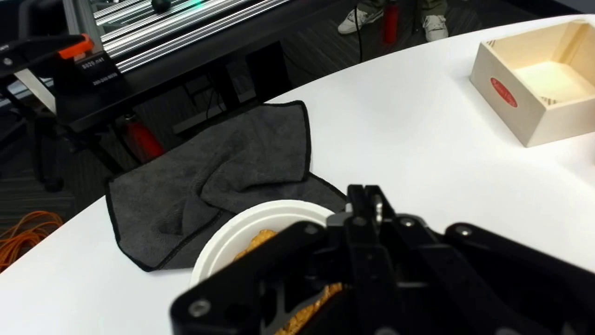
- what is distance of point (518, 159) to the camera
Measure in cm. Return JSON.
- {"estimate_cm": 38.4}
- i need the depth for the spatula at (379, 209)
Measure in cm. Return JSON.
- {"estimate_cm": 14.0}
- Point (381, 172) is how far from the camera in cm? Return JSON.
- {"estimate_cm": 40.3}
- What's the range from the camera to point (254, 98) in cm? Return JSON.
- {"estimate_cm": 167.6}
